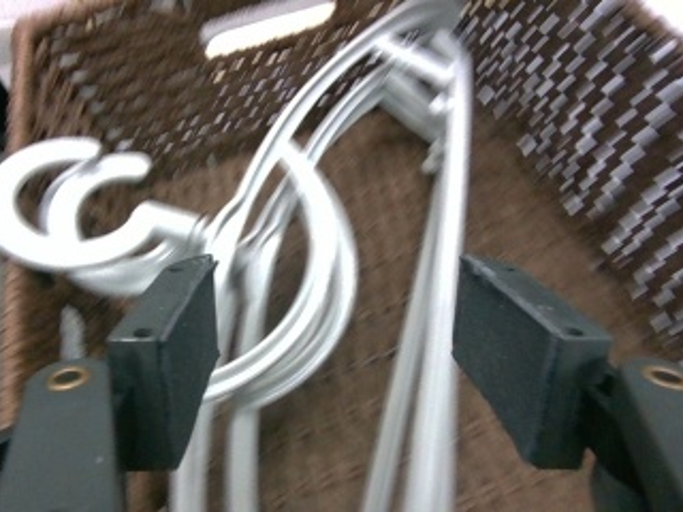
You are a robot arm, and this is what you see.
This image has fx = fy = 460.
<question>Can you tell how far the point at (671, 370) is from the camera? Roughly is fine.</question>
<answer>3 in</answer>
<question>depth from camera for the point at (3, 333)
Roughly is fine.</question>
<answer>5 in</answer>
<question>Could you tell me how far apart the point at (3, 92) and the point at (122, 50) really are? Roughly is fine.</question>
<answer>44 in</answer>
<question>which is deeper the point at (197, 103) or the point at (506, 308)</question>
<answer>the point at (197, 103)</answer>
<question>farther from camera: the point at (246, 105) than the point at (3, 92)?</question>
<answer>nope</answer>
